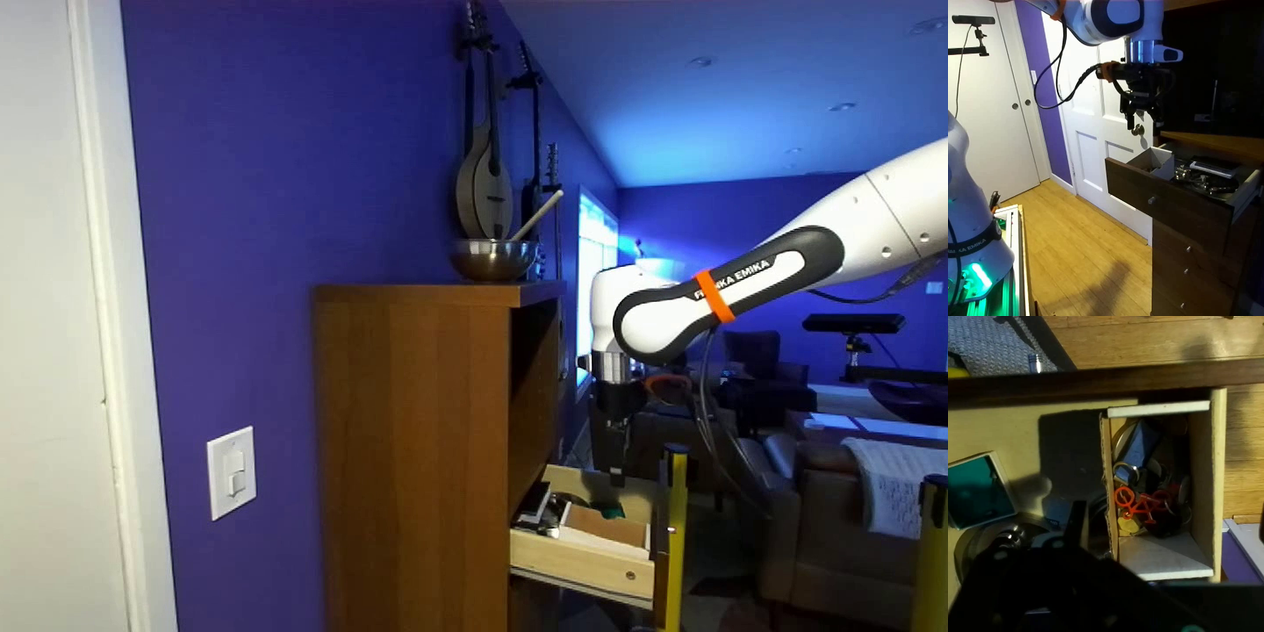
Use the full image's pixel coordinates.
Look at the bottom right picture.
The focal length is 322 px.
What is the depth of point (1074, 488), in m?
0.350
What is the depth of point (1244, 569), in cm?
112.1
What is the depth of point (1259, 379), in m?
0.207
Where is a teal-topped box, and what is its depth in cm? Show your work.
Position in the image: (973, 491)
Opposite edges: (960, 460), (982, 524)
Span in pixels = sqrt((982 - 960)^2 + (524 - 460)^2) = 68 px
Real span: about 7.2 cm
Depth = focal length * real span / span in pixels = 322 * 7.2 / 68 = 34.1 cm
